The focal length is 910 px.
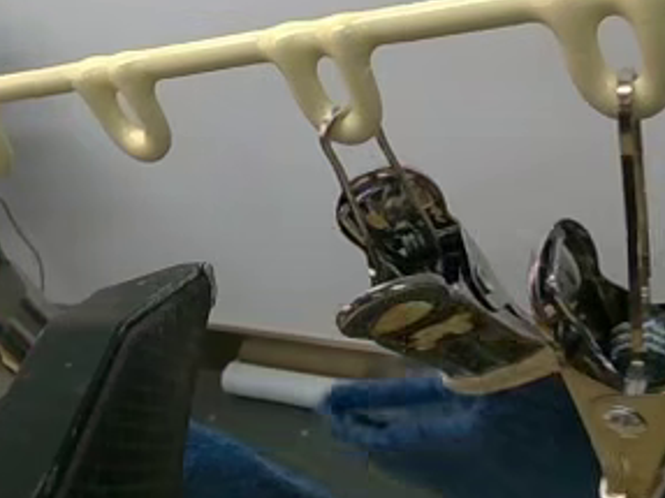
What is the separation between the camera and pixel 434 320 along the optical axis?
144 mm

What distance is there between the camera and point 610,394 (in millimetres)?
126

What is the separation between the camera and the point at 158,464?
0.277ft

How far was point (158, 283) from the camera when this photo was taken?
0.103 metres

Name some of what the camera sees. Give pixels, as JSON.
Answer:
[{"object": "clip", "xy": [399, 246]}]

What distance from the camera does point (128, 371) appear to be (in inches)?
3.16
